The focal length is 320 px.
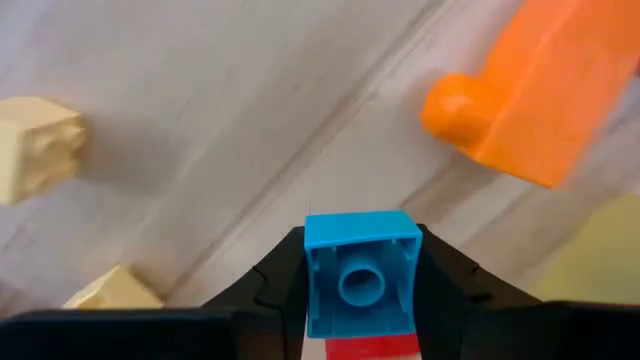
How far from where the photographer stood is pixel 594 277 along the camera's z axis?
186mm

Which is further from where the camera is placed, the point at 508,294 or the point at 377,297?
the point at 377,297

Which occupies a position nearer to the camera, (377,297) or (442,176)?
(377,297)

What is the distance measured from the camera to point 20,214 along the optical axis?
0.15m

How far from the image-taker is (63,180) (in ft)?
0.48

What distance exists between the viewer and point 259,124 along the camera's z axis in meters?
0.14

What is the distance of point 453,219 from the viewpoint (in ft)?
0.55

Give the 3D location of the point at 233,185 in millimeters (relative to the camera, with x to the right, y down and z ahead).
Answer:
(-42, 1, 153)

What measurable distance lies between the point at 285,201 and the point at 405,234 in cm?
8.5

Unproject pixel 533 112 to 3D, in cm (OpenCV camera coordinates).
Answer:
(7.6, -2.6, 11.6)

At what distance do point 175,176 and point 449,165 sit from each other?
0.13 m

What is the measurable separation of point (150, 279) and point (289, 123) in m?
0.11

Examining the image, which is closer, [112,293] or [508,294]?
[508,294]

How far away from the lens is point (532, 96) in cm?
11.4

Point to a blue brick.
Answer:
(360, 270)

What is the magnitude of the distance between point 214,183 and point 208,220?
0.066 feet

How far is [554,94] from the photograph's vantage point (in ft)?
0.37

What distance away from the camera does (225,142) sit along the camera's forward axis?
0.15m
